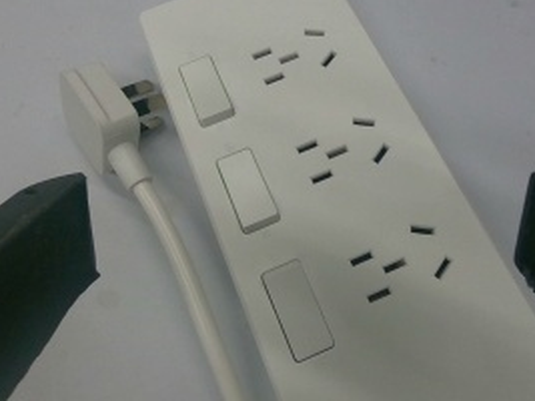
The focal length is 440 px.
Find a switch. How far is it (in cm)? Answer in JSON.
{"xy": [201, 79], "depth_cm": 17.2}
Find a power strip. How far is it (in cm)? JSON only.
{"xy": [391, 315], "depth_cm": 13.9}
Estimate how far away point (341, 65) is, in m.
0.172
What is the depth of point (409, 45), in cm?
20.3
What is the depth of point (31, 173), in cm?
19.0
